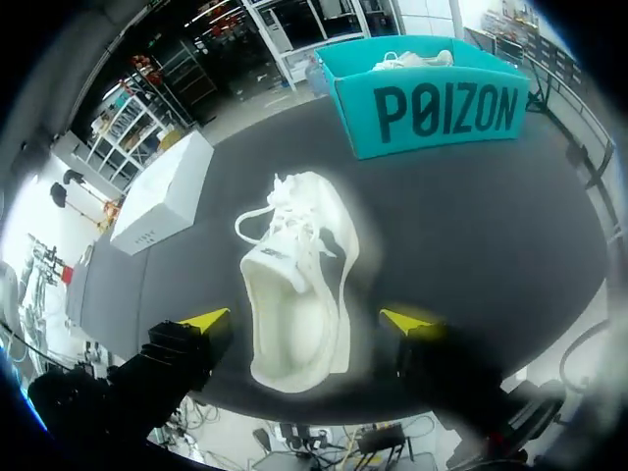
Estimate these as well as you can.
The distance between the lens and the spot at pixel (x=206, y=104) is eleven feet.
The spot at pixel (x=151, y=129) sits eight feet from the camera.
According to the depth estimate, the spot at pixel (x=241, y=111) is eight feet from the camera.
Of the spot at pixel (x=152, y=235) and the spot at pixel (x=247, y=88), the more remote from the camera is the spot at pixel (x=247, y=88).
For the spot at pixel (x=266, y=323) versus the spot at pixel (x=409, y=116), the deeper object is the spot at pixel (x=409, y=116).
